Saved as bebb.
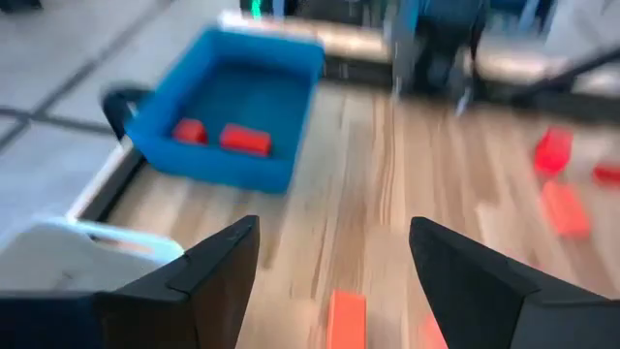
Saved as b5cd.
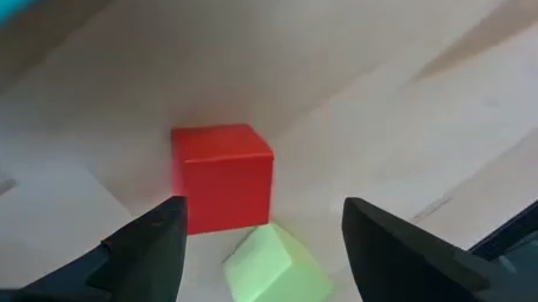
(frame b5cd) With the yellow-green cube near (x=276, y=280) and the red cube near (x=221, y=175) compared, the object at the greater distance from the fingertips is the yellow-green cube.
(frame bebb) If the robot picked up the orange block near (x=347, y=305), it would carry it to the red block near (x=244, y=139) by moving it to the left in the frame.
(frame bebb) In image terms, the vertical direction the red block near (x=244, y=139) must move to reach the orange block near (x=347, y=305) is down.
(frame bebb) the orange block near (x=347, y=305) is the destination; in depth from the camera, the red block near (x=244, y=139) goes closer
